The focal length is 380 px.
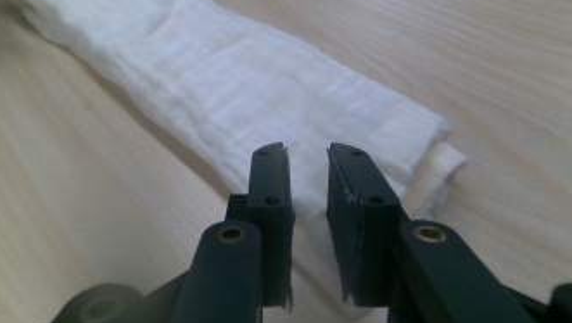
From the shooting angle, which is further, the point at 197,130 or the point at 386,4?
the point at 386,4

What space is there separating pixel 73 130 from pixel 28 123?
1.21 inches

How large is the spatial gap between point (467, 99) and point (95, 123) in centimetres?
17.4

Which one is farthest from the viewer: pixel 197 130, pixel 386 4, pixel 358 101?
pixel 386 4

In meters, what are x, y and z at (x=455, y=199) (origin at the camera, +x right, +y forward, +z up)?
(0.061, 0.137, -0.014)

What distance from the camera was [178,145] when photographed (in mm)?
169

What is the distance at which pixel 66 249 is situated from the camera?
0.489ft

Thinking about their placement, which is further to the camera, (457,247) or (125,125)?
(125,125)

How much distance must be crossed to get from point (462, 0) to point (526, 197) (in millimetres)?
112

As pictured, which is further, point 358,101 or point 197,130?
point 197,130

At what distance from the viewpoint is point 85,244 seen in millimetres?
149

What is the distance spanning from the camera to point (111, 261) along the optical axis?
0.143 meters

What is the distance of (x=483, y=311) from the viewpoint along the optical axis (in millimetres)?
50

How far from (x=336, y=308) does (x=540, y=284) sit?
6.3 centimetres

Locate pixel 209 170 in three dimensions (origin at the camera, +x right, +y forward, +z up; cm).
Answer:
(-3.2, 15.8, -0.4)

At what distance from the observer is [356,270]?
7.3 centimetres

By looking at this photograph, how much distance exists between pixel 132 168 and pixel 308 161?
9.1cm

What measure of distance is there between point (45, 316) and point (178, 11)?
5.83 inches

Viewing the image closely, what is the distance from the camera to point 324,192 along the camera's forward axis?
110 millimetres

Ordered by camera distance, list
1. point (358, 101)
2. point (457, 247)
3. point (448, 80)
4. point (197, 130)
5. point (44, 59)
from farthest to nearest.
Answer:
1. point (44, 59)
2. point (448, 80)
3. point (197, 130)
4. point (358, 101)
5. point (457, 247)

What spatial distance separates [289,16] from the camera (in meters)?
0.206

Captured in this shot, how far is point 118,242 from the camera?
0.147m

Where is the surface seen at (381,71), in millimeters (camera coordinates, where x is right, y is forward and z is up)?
(44, 175, 42)
